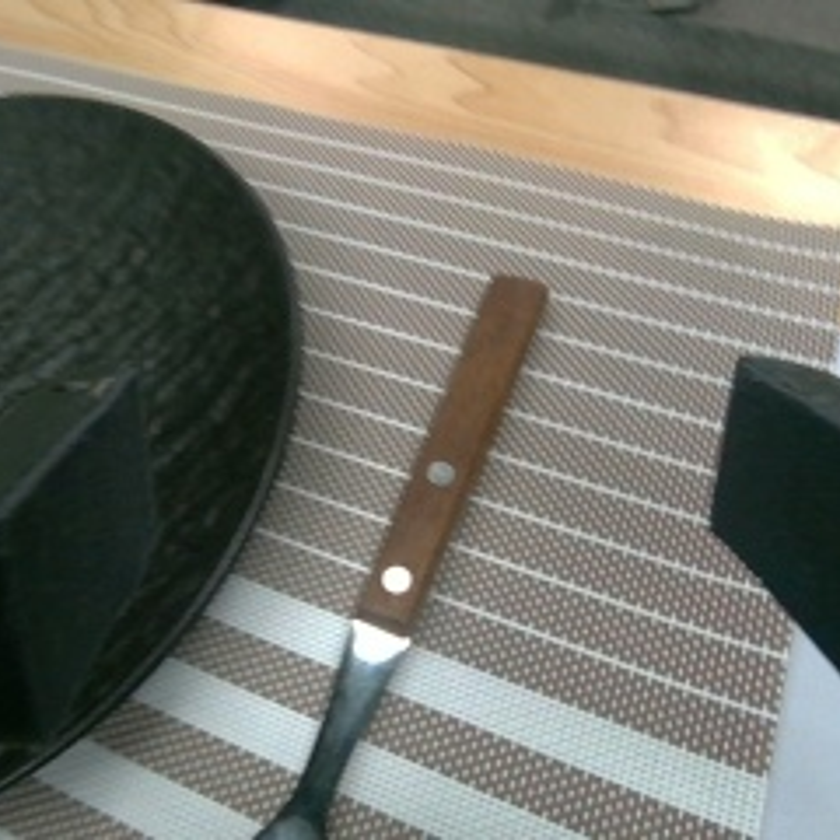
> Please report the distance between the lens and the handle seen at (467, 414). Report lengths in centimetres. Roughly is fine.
Around 19 centimetres
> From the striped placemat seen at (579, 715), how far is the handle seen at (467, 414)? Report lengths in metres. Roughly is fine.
Around 0.07 metres
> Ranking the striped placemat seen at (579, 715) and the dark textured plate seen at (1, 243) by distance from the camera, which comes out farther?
The dark textured plate
